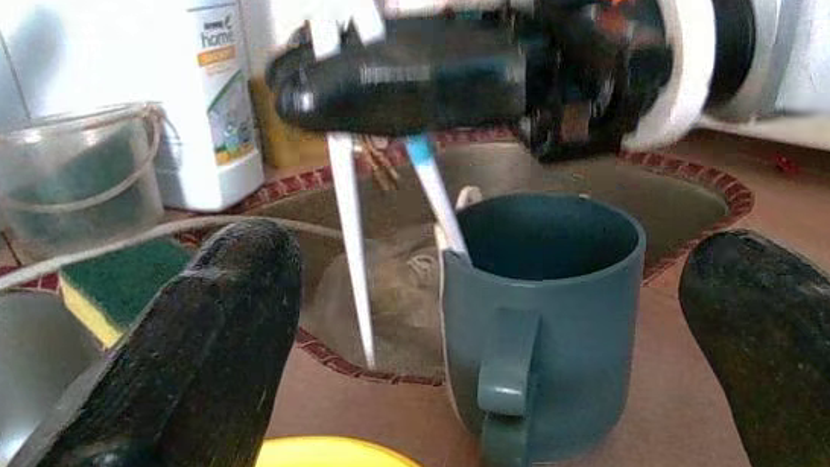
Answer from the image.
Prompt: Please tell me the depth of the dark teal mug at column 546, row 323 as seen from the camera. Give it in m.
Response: ~0.212 m

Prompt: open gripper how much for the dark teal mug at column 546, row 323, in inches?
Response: ~2.9 in

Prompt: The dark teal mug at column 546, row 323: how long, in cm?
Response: ~11.2 cm

